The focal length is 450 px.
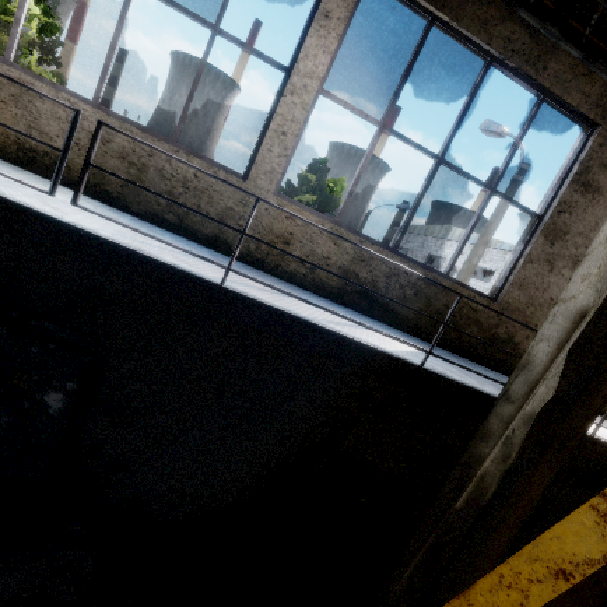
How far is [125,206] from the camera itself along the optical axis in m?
5.16

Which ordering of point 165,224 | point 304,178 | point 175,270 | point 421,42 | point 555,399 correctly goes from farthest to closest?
1. point 304,178
2. point 421,42
3. point 165,224
4. point 555,399
5. point 175,270

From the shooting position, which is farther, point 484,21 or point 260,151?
point 484,21

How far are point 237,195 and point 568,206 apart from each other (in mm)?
4702

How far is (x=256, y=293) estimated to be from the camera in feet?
11.9

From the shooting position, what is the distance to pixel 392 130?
596 cm

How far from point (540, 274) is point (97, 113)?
20.8ft

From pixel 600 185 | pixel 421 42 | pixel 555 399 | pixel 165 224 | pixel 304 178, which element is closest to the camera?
pixel 555 399

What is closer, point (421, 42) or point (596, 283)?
point (596, 283)

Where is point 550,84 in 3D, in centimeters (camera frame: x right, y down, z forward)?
(308, -275, 635)

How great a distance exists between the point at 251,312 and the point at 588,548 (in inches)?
98.1

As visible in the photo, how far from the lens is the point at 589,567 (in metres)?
2.48

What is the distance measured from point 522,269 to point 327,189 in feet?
52.3

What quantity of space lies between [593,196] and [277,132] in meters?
4.64

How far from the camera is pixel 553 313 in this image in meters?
3.90

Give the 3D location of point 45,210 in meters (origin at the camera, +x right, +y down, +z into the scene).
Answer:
(-1.73, -0.62, 2.87)

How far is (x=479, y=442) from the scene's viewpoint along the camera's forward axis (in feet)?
13.0

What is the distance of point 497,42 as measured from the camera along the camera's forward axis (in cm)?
601

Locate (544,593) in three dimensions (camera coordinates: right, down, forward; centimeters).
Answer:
(134, 163, 255)

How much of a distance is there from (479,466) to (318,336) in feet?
5.82

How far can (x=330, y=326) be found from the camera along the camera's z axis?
12.2 feet

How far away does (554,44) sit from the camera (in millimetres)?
6227

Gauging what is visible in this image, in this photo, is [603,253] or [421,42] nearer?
[603,253]
